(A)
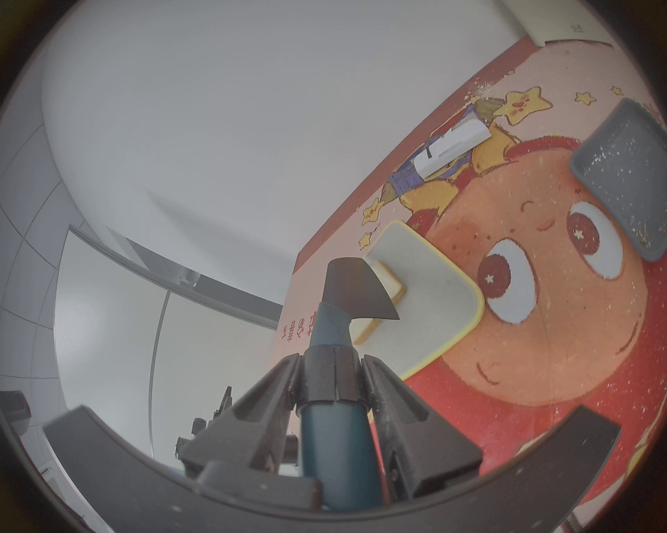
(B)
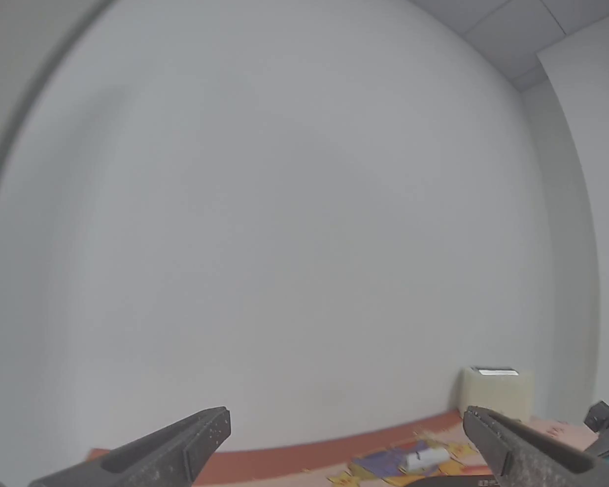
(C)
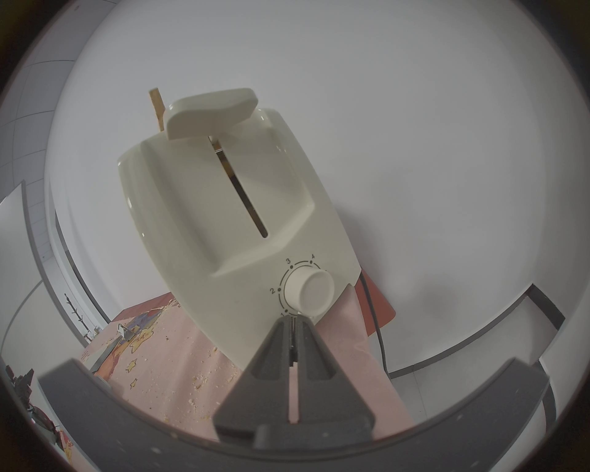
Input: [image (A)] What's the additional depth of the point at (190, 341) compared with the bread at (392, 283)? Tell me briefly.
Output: 29.9 centimetres farther.
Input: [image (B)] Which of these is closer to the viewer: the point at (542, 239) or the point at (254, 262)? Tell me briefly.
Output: The point at (254, 262) is closer.
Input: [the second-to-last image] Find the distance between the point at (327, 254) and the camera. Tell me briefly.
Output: 57.9 centimetres from the camera.
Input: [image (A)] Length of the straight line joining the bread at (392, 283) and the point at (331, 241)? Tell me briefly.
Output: About 31.4 centimetres, straight-line.
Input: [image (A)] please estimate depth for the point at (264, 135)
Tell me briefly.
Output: That's 38.5 centimetres.
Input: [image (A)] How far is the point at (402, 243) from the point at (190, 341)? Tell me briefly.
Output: roughly 71.7 centimetres
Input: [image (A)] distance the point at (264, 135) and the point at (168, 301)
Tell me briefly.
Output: Approximately 61.3 centimetres.
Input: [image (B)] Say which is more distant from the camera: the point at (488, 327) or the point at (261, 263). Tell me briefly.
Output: The point at (488, 327) is farther.
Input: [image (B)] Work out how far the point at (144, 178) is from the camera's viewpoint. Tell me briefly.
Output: Its depth is about 46.2 centimetres.
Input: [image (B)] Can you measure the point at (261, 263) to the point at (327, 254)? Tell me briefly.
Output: 15.3 centimetres or so.
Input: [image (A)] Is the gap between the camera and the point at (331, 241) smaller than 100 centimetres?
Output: yes
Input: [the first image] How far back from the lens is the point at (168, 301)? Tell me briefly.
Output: 48.1 centimetres from the camera.
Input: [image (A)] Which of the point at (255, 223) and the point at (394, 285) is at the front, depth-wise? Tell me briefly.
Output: The point at (394, 285) is closer.
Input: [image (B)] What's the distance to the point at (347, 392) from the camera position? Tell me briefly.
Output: Its depth is about 53.2 centimetres.
